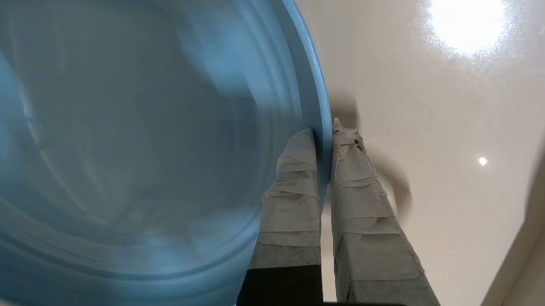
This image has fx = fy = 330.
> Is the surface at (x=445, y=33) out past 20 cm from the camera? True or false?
false
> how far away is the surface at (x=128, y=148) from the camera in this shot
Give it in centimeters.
18.0
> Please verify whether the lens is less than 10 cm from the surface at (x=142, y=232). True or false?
false
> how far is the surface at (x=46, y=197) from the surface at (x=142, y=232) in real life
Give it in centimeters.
5.3
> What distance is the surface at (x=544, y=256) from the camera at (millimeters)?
127
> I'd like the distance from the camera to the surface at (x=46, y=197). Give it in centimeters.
18.6
